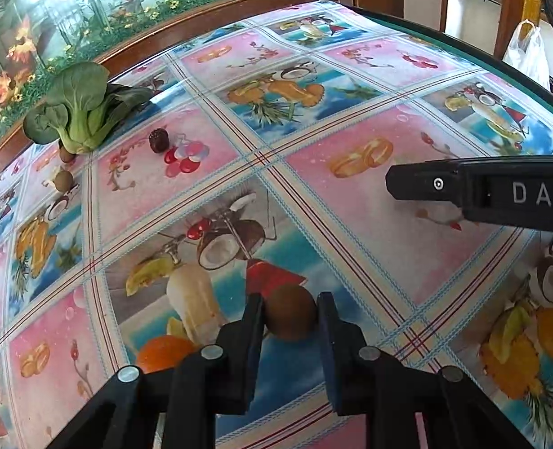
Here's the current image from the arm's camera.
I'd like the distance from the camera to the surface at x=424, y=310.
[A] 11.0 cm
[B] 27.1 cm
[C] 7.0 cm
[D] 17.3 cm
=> A
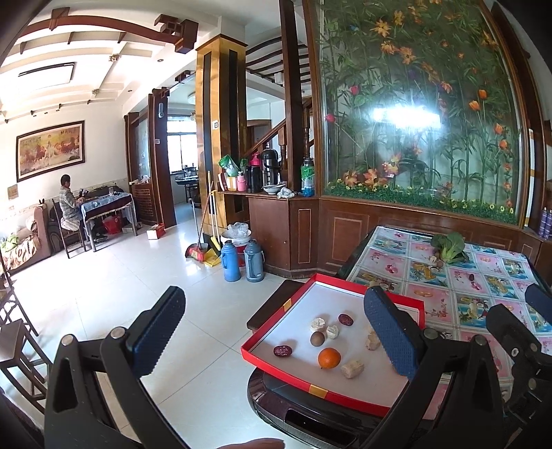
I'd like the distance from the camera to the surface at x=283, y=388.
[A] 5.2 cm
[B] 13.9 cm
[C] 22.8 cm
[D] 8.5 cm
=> C
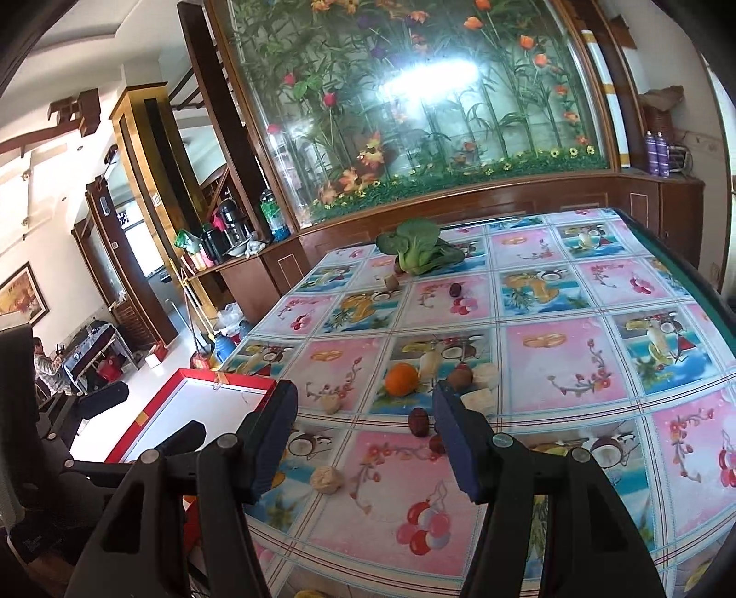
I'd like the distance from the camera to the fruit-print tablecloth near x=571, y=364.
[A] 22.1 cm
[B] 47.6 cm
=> A
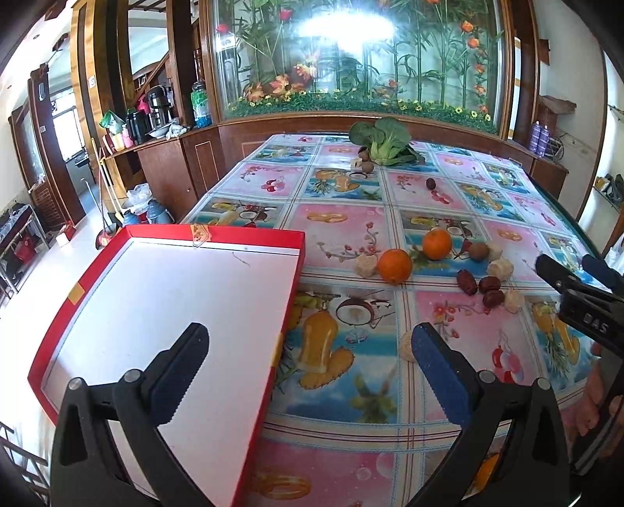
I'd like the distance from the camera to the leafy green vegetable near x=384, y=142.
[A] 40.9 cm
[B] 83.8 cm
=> A
